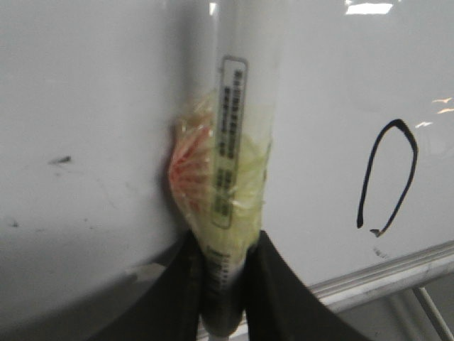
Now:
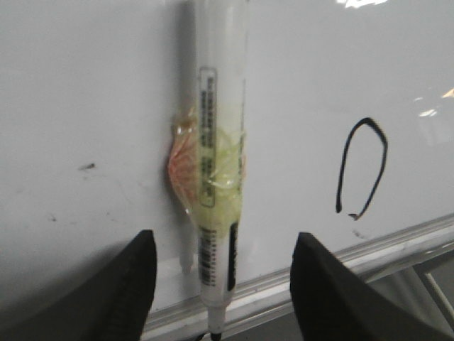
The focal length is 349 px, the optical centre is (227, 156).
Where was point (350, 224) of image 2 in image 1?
[371, 241]
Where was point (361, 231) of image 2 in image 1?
[382, 249]
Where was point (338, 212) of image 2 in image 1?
[358, 227]
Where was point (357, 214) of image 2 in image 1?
[380, 229]
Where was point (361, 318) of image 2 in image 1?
on the gripper
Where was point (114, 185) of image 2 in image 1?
[95, 185]
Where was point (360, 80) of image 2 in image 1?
[394, 72]
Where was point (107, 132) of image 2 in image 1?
[88, 117]
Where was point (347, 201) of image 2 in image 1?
[369, 215]
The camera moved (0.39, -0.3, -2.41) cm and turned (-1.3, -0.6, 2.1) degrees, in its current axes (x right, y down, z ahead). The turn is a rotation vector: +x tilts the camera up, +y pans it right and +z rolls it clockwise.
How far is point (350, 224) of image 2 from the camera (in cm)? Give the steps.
In image 1: (371, 241)
Lens distortion: small
Corrected for the turn = (371, 241) rotated by (1.3, 0.6, -2.1) degrees = (377, 228)
Parallax in x = 377 - 350 = 27 px
Pixels from centre = 377 - 227 = 150 px
Depth = (focal length × move right - pixels from centre × move ahead) / parallax = (349 × 0.39 - 150 × (-2.41)) / 27 = (136.11 - (-361.5)) / 27 = 497.61 / 27 = 18.4 cm
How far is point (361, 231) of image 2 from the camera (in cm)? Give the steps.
In image 1: (382, 249)
Lens distortion: small
Corrected for the turn = (382, 249) rotated by (1.3, 0.6, -2.1) degrees = (389, 235)
Parallax in x = 389 - 361 = 28 px
Pixels from centre = 389 - 227 = 162 px
Depth = (focal length × move right - pixels from centre × move ahead) / parallax = (349 × 0.39 - 162 × (-2.41)) / 28 = (136.11 - (-390.42)) / 28 = 526.53 / 28 = 18.8 cm
